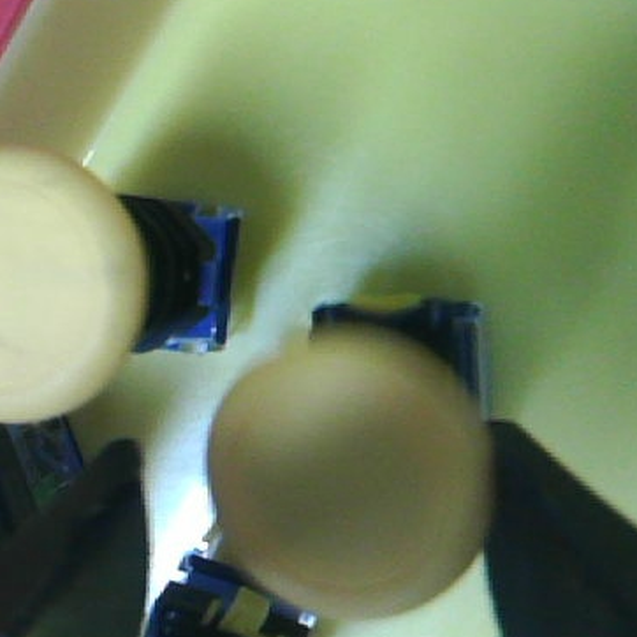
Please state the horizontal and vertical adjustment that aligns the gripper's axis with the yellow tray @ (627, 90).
6.3cm to the right; 4.1cm up

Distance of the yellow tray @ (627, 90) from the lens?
Around 17.8cm

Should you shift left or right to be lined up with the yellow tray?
Right

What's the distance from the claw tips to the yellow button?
Around 1.0cm

